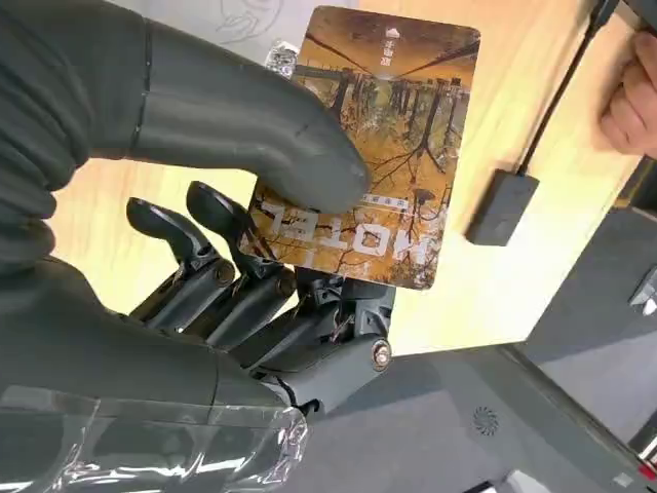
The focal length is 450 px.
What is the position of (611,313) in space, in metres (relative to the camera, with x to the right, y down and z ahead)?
(1.907, 0.455, 2.862)

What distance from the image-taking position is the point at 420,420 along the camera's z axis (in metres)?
2.243

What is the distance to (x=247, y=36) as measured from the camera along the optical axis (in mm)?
202

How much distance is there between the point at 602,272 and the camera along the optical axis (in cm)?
249.0

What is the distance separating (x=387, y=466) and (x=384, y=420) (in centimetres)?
45.7

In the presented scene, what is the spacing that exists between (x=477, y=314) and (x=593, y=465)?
1.005m

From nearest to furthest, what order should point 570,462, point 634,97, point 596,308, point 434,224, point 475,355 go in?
point 434,224
point 634,97
point 570,462
point 475,355
point 596,308

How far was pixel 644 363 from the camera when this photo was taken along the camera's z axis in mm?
3802

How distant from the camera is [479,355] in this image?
150.2 cm

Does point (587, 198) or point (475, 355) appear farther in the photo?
point (475, 355)

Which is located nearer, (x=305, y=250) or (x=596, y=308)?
(x=305, y=250)

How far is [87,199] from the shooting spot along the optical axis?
220 mm

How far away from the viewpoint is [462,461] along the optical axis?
280.1cm

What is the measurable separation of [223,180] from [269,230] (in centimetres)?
13.1

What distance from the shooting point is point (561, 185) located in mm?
431

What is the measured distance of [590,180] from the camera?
454mm

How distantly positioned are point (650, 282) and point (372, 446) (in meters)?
2.257

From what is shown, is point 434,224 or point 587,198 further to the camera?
point 587,198

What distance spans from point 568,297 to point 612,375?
1686 millimetres

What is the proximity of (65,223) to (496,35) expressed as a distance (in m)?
0.288

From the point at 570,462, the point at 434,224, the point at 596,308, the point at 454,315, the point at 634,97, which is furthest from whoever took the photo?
the point at 596,308

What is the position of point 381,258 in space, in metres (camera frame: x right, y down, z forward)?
(0.014, 0.003, 0.118)

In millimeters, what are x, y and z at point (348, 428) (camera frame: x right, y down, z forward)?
(91, 815, 1972)
